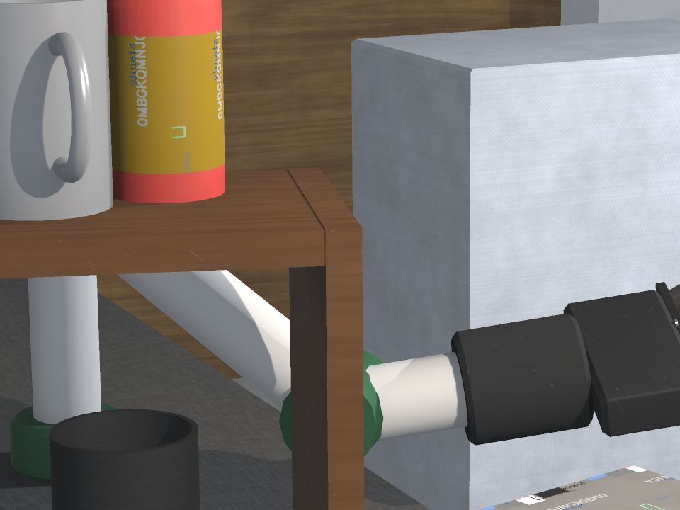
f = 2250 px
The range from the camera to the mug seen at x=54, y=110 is 42.5in.
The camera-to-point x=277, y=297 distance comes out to 176.0in.
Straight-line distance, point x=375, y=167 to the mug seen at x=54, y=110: 54.2in.
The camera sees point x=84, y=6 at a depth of 42.5in.
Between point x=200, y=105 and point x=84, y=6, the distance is 3.3in.
